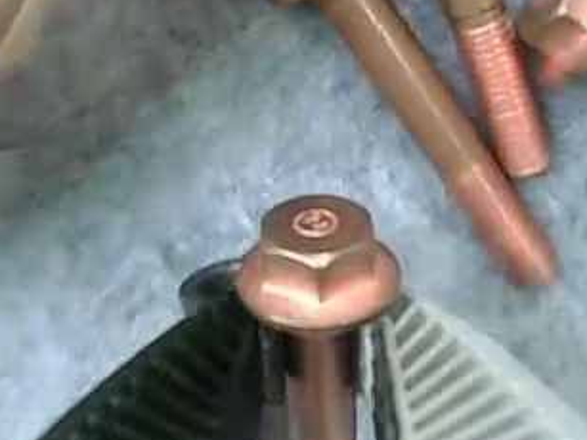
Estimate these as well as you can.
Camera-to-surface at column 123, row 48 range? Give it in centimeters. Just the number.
14.3
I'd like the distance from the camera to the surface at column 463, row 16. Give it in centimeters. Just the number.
12.6
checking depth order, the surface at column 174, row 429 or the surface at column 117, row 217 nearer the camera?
surface at column 174, row 429
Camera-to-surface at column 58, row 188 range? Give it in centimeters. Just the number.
15.6
